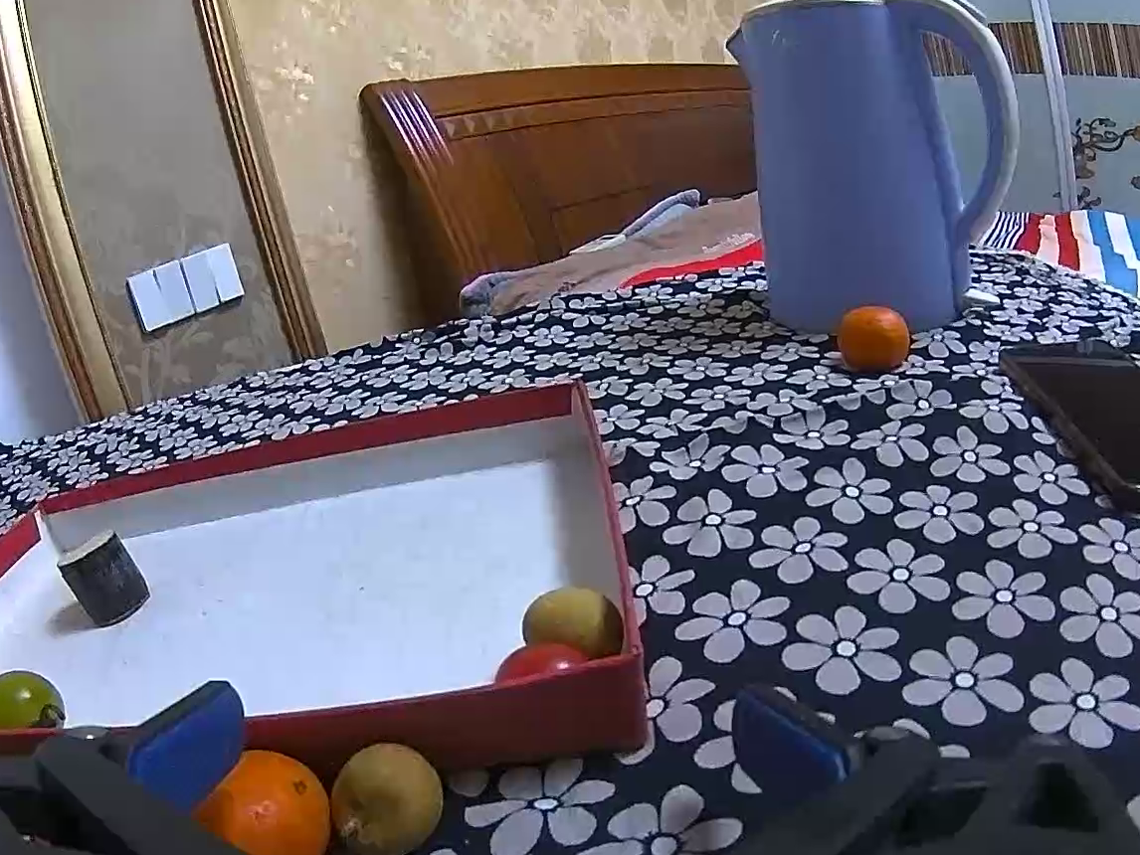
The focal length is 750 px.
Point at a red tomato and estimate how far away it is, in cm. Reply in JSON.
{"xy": [540, 664], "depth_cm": 19.3}
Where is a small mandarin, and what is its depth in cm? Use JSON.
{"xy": [873, 338], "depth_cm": 36.6}
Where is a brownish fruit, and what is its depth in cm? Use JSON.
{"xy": [388, 803], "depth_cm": 16.9}
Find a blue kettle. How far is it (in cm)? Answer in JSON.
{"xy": [868, 167], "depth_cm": 39.3}
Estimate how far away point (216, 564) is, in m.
0.337
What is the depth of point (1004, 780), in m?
0.064
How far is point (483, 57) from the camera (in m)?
1.358
